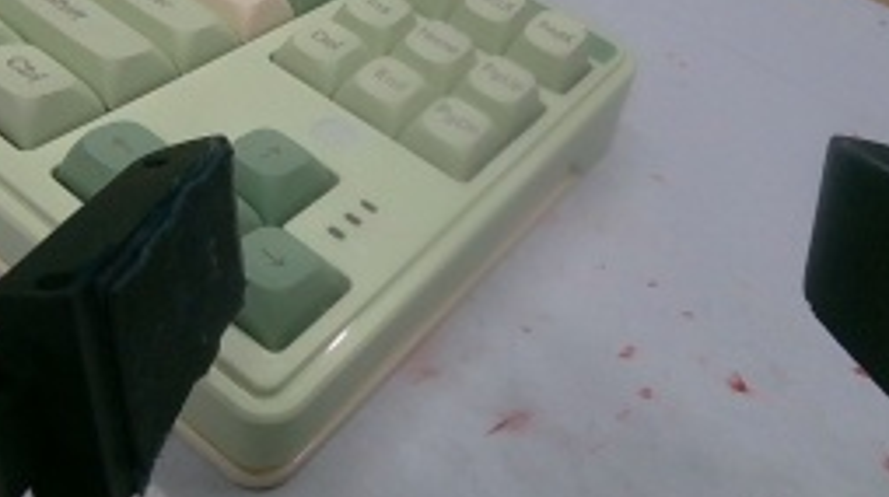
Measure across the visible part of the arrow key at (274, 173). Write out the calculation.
Real size ≈ 1.9 cm
Opposite edges: (239, 138), (306, 205)
Size in the image = √((306 − 239)² + (205 − 138)²) = 95 px
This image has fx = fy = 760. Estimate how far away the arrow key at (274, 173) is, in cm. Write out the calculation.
Distance = focal length × real size / size in the image = 760 × 1.9 / 95 = 15.2 cm
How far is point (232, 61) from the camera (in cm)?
17.7
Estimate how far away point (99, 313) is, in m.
0.065
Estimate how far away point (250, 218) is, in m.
0.144
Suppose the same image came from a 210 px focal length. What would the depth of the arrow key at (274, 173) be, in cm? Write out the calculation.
Distance = focal length × real size / size in the image = 210 × 1.9 / 95 = 4.2 cm
